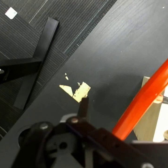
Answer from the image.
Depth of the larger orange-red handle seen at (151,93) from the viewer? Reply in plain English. Approximately 0.175 m.
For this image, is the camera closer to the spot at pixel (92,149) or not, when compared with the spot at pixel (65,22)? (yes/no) Yes
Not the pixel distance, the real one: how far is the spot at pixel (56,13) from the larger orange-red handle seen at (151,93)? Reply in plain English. Somewhere around 1.079 m.
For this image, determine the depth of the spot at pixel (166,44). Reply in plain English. Somewhere near 0.397 m.
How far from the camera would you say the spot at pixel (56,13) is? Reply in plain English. It's 1.122 m away.
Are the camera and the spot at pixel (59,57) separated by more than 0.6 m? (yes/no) Yes
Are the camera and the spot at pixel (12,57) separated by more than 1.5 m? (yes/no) No
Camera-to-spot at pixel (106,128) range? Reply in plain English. 0.444 m.
